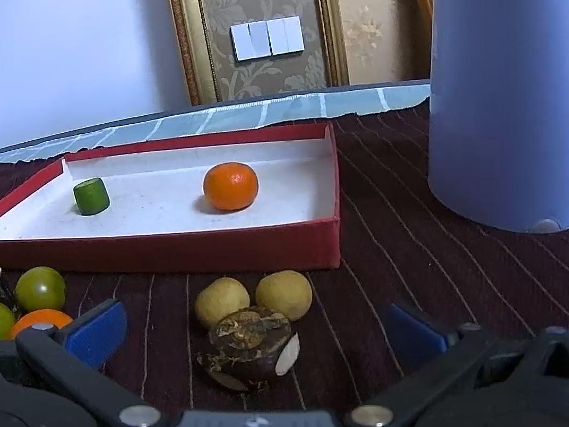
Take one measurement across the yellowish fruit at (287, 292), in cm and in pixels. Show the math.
Real span ≈ 2.7 cm
Edge pixels: (261, 280), (310, 304)
Span in the image = sqrt((310 - 261)^2 + (304 - 280)^2) = 55 px
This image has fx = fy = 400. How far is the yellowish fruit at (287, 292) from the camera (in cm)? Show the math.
Depth = focal length * real span / span in the image = 400 * 2.7 / 55 = 19.6 cm
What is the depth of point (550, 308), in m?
0.156
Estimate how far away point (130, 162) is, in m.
0.427
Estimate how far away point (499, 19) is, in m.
0.183
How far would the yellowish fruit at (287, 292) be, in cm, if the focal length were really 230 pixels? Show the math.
Depth = focal length * real span / span in the image = 230 * 2.7 / 55 = 11.3 cm
